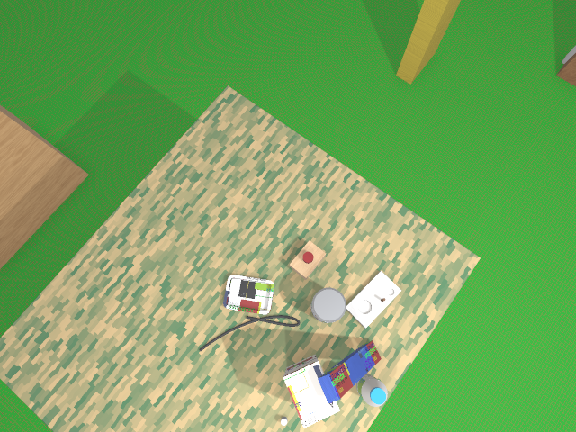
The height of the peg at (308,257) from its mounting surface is 0.6 inches.
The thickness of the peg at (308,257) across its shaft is 1.0 inches.
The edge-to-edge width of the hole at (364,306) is 1.3 inches.
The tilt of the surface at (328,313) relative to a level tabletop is 0°.
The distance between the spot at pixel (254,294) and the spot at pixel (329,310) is 8.2 inches.
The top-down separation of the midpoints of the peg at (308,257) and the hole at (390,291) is 8.3 inches.
